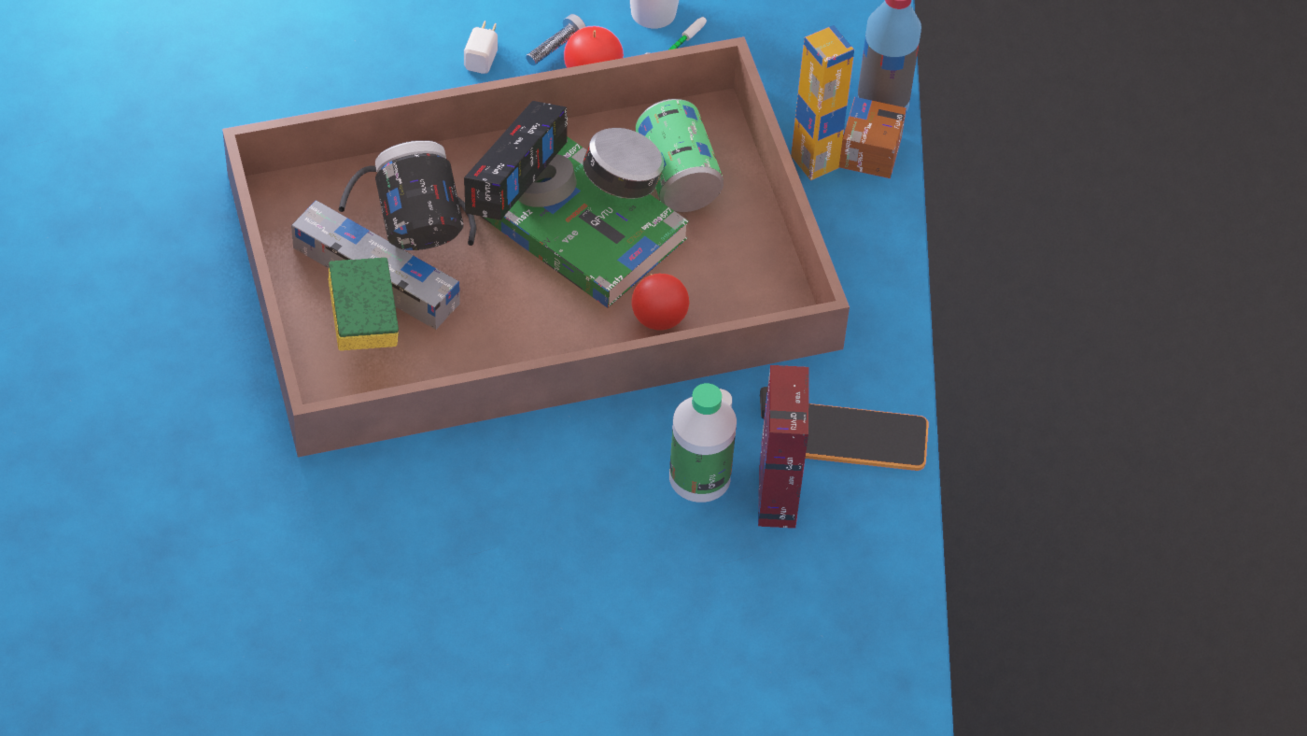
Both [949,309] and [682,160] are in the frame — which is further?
[949,309]

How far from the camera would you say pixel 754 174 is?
345.9 centimetres

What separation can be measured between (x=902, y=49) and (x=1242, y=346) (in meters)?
0.917

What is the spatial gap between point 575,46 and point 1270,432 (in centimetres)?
113.8

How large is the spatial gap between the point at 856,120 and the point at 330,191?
23.43 inches

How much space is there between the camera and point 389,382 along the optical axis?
3265 mm

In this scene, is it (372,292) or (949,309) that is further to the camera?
(949,309)

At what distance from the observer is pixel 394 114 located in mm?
3413

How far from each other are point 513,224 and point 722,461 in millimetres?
404

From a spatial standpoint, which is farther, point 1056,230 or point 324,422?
point 1056,230

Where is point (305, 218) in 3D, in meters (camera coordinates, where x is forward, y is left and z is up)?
(3.343, 0.380, 0.164)

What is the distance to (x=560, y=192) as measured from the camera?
10.998 feet

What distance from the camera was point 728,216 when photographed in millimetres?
3420

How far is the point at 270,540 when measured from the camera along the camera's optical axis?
3144 millimetres

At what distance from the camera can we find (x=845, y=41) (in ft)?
10.889

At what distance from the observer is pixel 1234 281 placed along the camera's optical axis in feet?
13.693

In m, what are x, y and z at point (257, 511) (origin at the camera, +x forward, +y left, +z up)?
(3.164, 0.410, -0.148)
